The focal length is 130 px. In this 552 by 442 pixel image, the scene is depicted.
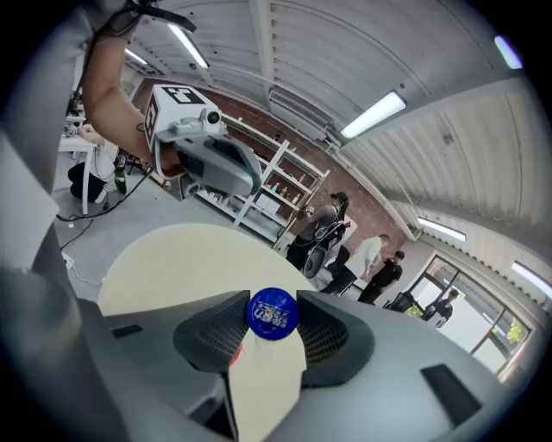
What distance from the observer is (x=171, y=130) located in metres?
0.104

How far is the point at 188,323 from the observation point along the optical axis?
0.155 feet

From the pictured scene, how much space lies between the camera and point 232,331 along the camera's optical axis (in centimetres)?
7.6

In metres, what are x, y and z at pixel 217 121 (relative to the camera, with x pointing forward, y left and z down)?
(0.135, 0.071, -0.130)

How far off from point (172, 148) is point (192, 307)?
0.149m

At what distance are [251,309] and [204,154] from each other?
0.461 ft

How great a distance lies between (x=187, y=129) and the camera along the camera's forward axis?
11.3 centimetres

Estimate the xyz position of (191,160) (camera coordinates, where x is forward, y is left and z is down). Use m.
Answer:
(0.108, 0.078, -0.061)

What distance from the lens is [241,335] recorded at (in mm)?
87

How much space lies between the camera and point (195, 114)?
4.67 inches

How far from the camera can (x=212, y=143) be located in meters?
0.129

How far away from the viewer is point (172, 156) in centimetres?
11.3

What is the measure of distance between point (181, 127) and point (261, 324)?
0.660ft

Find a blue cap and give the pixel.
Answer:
(273, 312)

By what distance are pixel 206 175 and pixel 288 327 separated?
0.486 ft
